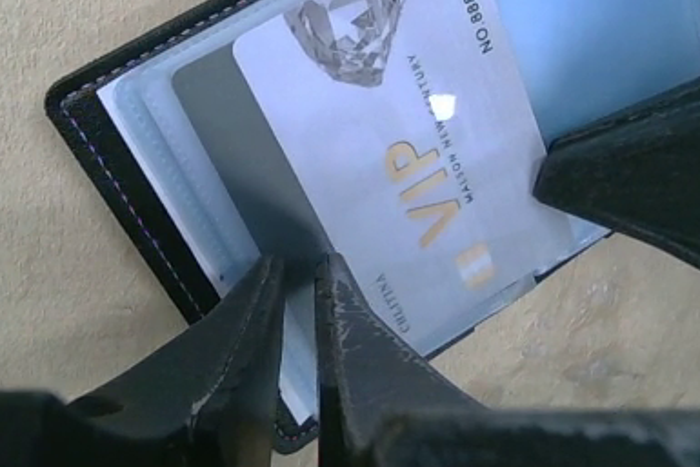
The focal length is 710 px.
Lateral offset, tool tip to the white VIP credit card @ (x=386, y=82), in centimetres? 1.9cm to the right
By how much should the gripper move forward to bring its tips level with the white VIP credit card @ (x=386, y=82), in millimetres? 29mm
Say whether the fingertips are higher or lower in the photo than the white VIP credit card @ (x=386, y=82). lower
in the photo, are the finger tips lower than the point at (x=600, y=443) no
